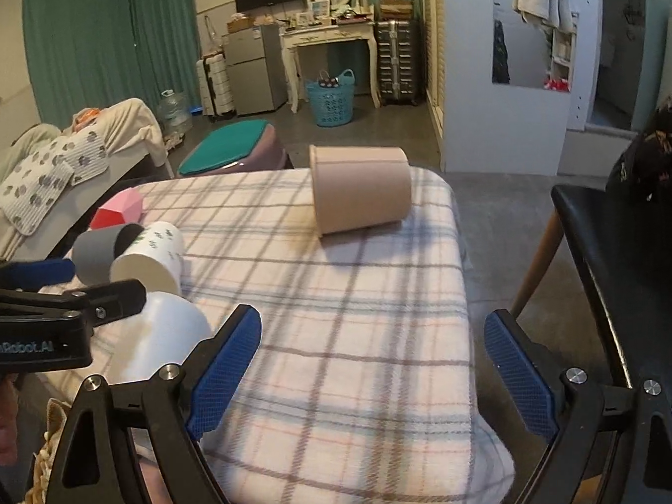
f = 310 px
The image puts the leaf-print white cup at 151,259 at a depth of 20.5 cm.
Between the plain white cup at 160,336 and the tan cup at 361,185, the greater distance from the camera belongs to the tan cup.
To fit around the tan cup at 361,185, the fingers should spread 8.6 cm.
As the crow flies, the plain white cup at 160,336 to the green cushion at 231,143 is 64.4 cm.
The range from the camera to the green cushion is 68.7 cm.
